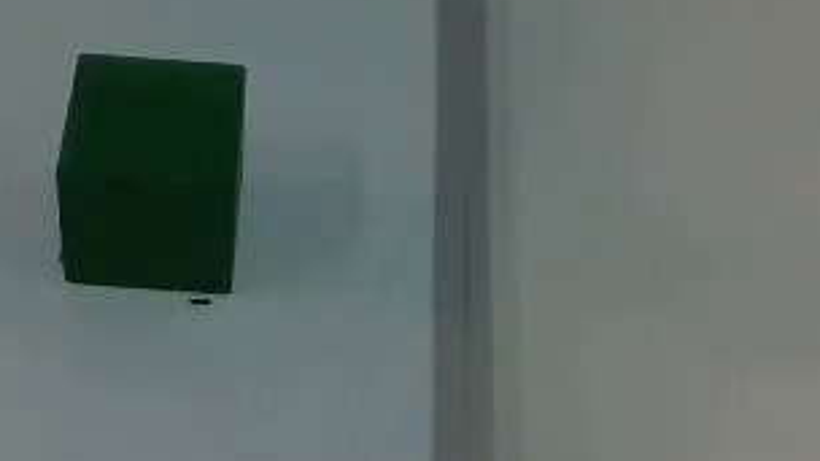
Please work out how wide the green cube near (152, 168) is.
51 mm
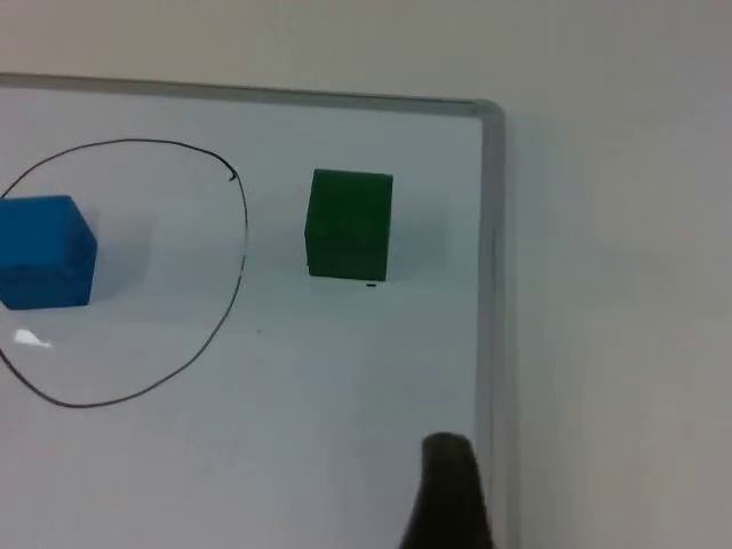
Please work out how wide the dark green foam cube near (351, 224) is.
51 mm
